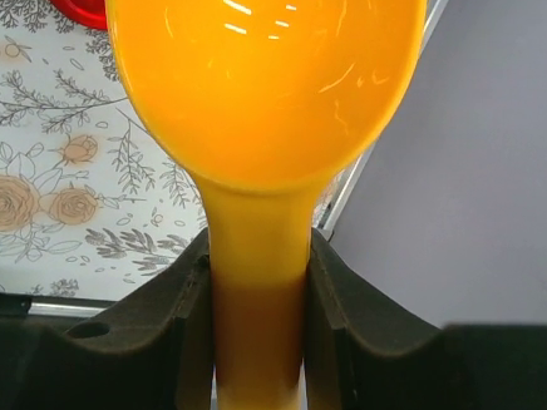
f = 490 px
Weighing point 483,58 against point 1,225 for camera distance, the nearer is point 1,225.
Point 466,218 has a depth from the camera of 35.4 centimetres.
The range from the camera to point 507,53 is 34.0 centimetres.
